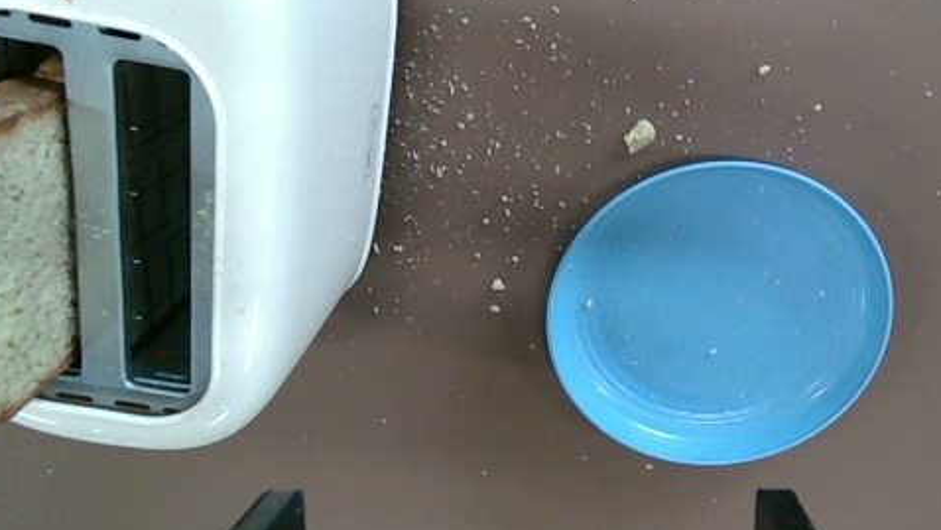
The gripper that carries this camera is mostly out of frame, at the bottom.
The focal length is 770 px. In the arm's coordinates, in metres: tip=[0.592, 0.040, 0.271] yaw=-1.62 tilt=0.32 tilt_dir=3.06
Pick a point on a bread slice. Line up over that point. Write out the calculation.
Bread slice: pixel (8, 174)
Going straight down, the gripper lands at: (566, 131)
Gap right in the picture ≈ -0.169 m
Gap up in the picture ≈ 0.044 m, ignoring height (the point only appears below the landing spot because of the viewpoint)
Picture right, in the arm's axes = (cos(yaw), sin(yaw)) = (cos(-1.62), sin(-1.62)) = (-0.049, -0.999)
Picture up, in the arm's axes = (-sin(yaw), cos(yaw)) = (0.999, -0.049)
Move = gap right * picture right + gap up * picture up = -0.169 * (-0.049, -0.999) + 0.044 * (0.999, -0.049) = (0.052, 0.167) m
New position = tip + move = (0.592, 0.040) + (0.052, 0.167) = (0.644, 0.207) m
Distance to move = sqrt(0.052^2 + 0.167^2) = 0.175 m
Lined up before the move (within 0.02 m)? 0.175 >= 0.02, so no
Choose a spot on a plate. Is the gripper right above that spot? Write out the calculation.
Plate: pixel (721, 302)
Going straight down, the gripper lands at: (566, 131)
Gap right in the picture ≈ 0.089 m
Gap up in the picture ≈ -0.105 m
Picture right, in the arm's axes = (cos(yaw), sin(yaw)) = (cos(-1.62), sin(-1.62)) = (-0.049, -0.999)
Picture up, in the arm's axes = (-sin(yaw), cos(yaw)) = (0.999, -0.049)
Move = gap right * picture right + gap up * picture up = 0.089 * (-0.049, -0.999) + (-0.105) * (0.999, -0.049) = (-0.109, -0.084) m
New position = tip + move = (0.592, 0.040) + (-0.109, -0.084) = (0.483, -0.044) m
Distance to move = sqrt((-0.109)^2 + (-0.084)^2) = 0.138 m
Lined up (within 0.02 m)? 0.138 >= 0.02, so no
